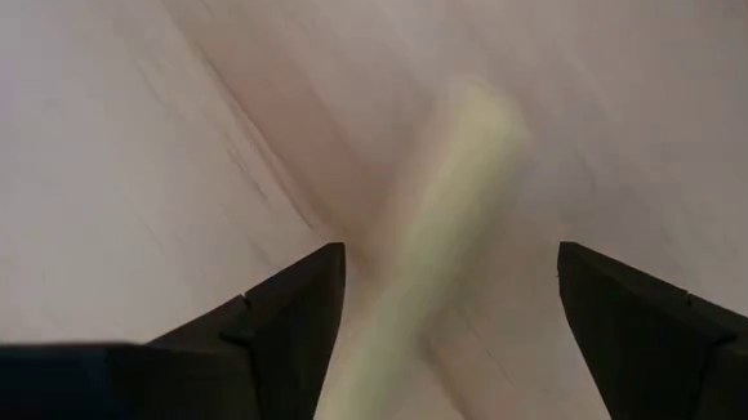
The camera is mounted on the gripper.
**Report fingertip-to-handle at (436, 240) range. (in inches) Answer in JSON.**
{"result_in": 0.5}

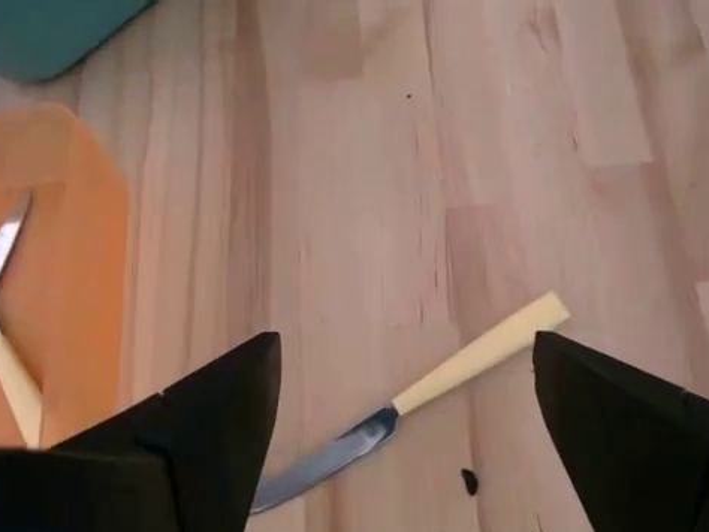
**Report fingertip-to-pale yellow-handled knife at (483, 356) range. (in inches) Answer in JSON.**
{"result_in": 6.8}

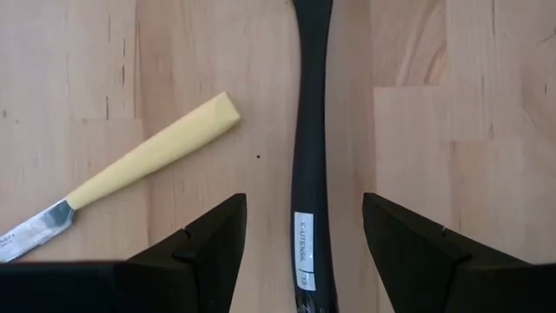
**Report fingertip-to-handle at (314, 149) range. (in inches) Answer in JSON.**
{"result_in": 1.9}

